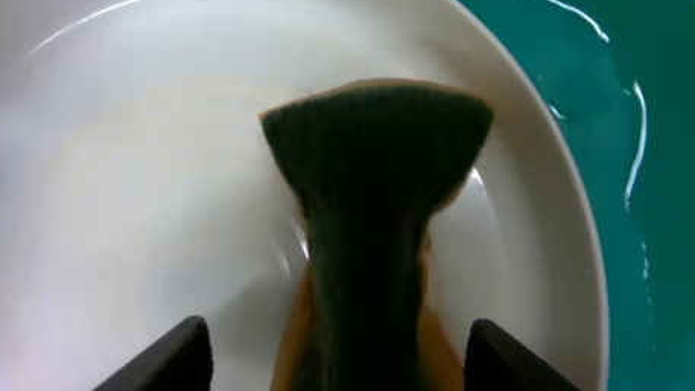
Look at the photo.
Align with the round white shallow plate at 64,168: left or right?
left
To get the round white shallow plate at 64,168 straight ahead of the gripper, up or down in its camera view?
up
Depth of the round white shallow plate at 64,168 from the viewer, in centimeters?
about 13.7 cm
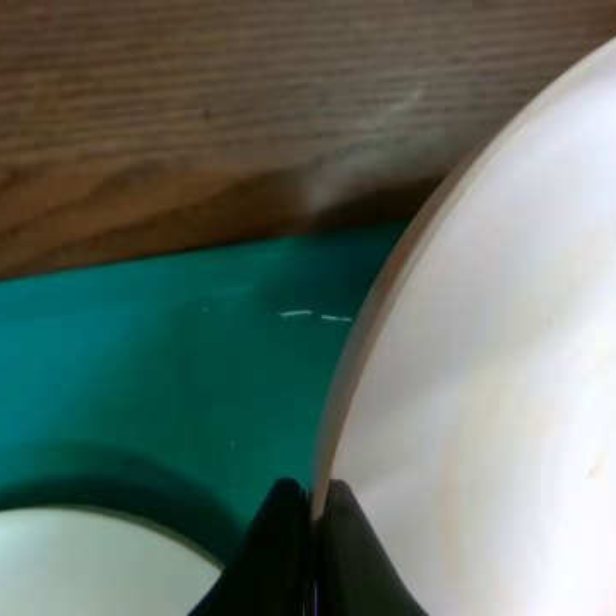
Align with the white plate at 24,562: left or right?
left
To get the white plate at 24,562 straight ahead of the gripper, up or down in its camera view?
down
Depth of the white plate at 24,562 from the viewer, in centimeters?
about 21.8 cm
